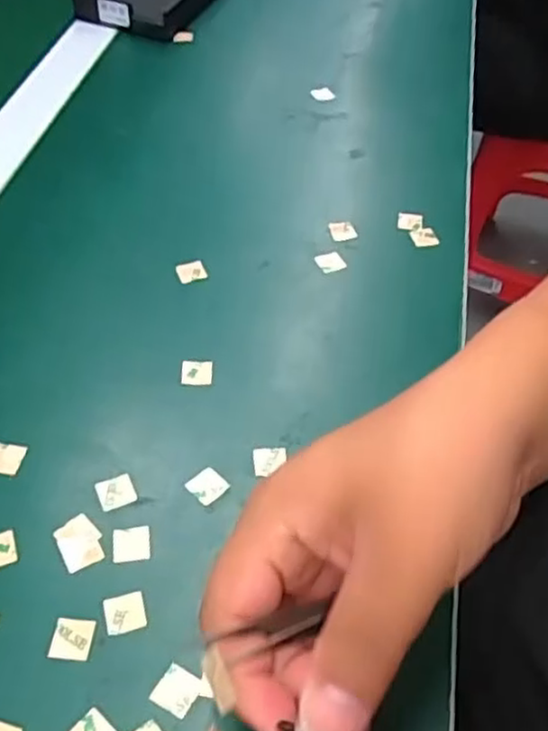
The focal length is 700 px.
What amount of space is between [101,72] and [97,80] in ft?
0.06

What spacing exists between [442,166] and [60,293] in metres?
0.28

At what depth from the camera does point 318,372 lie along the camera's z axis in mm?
368

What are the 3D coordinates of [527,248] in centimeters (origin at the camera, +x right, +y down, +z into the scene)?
(56.6, -25.9, 155.2)

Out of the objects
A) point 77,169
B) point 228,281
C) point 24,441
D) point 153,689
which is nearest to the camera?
point 153,689

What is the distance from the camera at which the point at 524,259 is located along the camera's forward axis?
1.53m

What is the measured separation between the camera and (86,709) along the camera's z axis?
0.843ft

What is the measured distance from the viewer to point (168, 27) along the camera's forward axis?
0.60 metres

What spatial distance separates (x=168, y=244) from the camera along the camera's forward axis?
16.90 inches

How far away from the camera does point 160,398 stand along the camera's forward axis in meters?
0.36

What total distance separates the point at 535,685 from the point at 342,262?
0.26 meters

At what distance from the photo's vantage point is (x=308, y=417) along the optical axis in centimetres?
35.1

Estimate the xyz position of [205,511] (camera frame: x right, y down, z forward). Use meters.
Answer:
(-0.031, 0.066, 0.313)

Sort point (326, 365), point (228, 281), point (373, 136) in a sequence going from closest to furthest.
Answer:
1. point (326, 365)
2. point (228, 281)
3. point (373, 136)

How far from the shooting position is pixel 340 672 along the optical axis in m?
0.19

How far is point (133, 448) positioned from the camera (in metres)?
0.34

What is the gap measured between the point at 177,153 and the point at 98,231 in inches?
3.79

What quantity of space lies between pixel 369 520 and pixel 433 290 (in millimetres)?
229

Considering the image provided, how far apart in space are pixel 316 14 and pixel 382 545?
0.57 m

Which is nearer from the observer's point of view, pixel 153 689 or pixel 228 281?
pixel 153 689

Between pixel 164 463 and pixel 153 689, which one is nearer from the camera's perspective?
pixel 153 689

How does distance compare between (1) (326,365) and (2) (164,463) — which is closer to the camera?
(2) (164,463)

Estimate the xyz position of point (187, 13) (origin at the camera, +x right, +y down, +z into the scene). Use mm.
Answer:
(-72, -297, 611)
